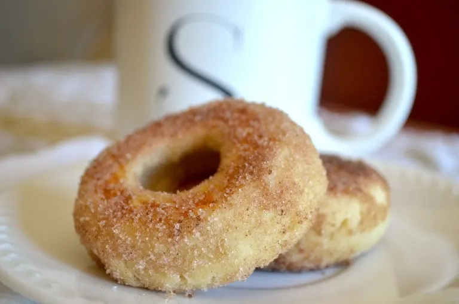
In this image, the depth of the donut at pixel (200, 196) is roughly 20.8 centimetres.
The estimated length of the donut at pixel (200, 196) is 7.6 centimetres.
